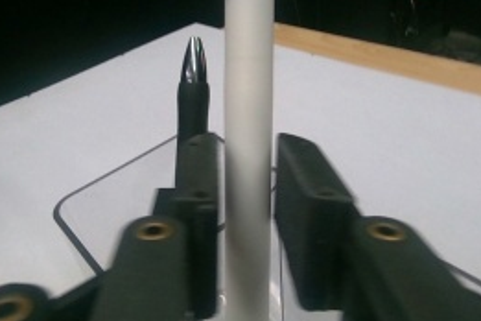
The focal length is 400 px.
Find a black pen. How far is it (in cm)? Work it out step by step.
Location: (192, 96)
Endpoints: (177, 90), (209, 90)
Size in the image = 209 - 177 = 32 px
Real size ~ 1.1 cm
Depth = focal length * real size / size in the image = 400 * 1.1 / 32 = 13.8 cm
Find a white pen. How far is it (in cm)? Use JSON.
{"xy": [249, 152], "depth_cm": 9.2}
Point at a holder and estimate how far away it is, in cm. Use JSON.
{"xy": [117, 189], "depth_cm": 29.3}
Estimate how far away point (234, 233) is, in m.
0.098
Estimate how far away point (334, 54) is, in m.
0.474
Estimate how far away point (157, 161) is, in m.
0.315
